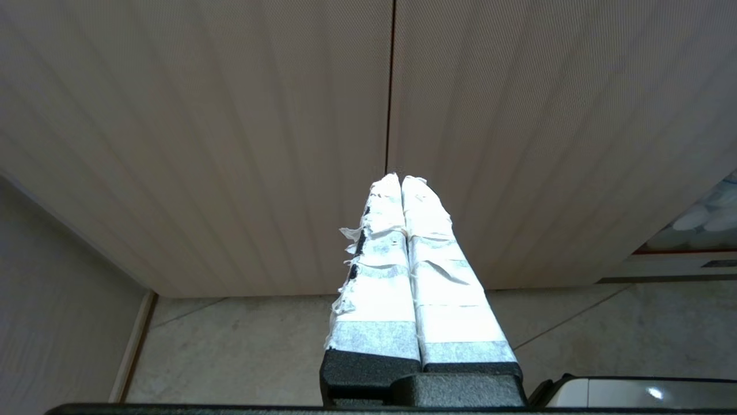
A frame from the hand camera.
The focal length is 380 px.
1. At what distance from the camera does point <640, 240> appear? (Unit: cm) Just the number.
57.9
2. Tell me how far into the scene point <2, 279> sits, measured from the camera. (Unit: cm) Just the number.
45.5
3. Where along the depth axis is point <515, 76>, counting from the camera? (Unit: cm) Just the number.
32.0
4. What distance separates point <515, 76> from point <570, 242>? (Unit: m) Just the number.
0.359
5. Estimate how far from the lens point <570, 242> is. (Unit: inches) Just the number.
22.8
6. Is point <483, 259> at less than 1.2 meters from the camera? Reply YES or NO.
YES
